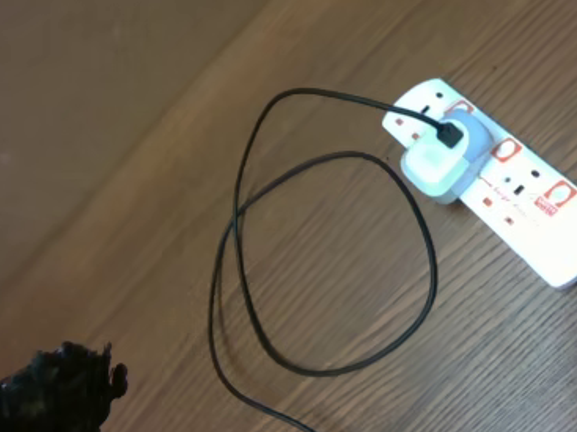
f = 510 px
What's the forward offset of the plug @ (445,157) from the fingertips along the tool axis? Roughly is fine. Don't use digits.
Two hundred eighty-five millimetres.
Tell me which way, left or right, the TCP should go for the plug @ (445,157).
Right.
